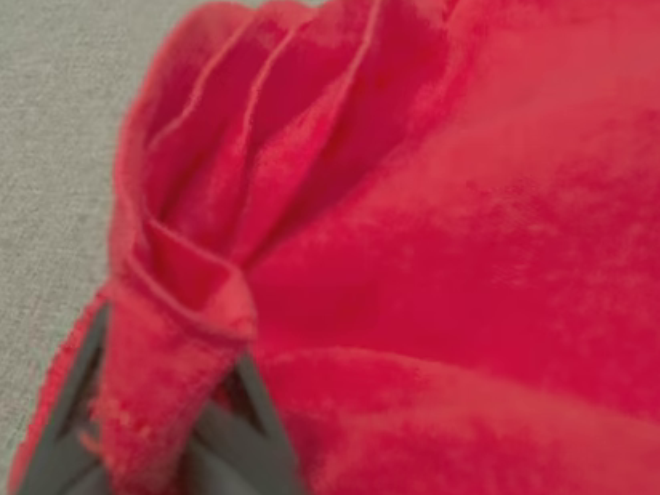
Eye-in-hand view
Work out whether the spot at pixel (245, 207) or the spot at pixel (234, 478) is the more distant one.
Answer: The spot at pixel (245, 207) is the more distant one.
Work out whether the spot at pixel (273, 152) or the spot at pixel (106, 8) is the more distant one.
Answer: The spot at pixel (106, 8) is the more distant one.
How far is the spot at pixel (258, 141) from me, looking through this camera? [inches]
Answer: The depth is 6.1 in.
From the camera, how far is the spot at pixel (233, 93)? [inches]
Answer: The spot at pixel (233, 93) sits about 5.9 in away.
